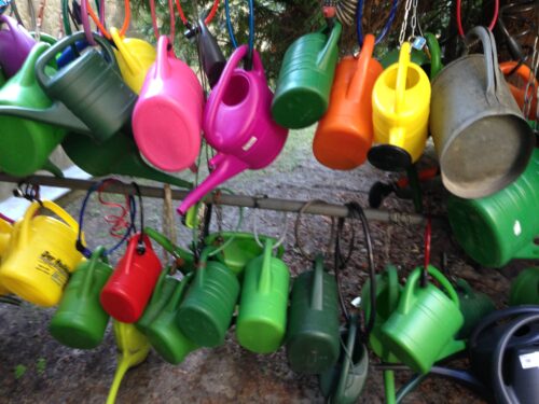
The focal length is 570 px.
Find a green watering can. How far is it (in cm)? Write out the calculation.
Position in the image: (114, 158)
Edge pixels: (63, 142), (192, 184)
Size in the image = sqrt((192 - 63)**2 + (184 - 142)**2) = 136 px
Actual size ~ 38.6 cm
Depth = focal length * actual size / size in the image = 570 * 38.6 / 136 = 161.8 cm
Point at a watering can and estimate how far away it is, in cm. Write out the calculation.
Position in the image: (478, 124)
Edge pixels: (469, 33), (484, 195)
Size in the image = sqrt((484 - 469)**2 + (195 - 33)**2) = 163 px
Actual size ~ 38.0 cm
Depth = focal length * actual size / size in the image = 570 * 38.0 / 163 = 132.9 cm
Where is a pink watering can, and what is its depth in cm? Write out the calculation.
Position in the image: (238, 125)
Edge pixels: (182, 213), (256, 52)
Size in the image = sqrt((256 - 182)**2 + (213 - 52)**2) = 177 px
Actual size ~ 46.1 cm
Depth = focal length * actual size / size in the image = 570 * 46.1 / 177 = 148.5 cm
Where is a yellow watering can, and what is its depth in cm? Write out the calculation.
Position in the image: (400, 114)
Edge pixels: (394, 170), (408, 42)
Size in the image = sqrt((408 - 394)**2 + (170 - 42)**2) = 129 px
Actual size ~ 30.7 cm
Depth = focal length * actual size / size in the image = 570 * 30.7 / 129 = 135.7 cm
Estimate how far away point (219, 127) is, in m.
1.465
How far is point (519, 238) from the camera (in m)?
1.486
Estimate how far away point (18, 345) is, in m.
2.045
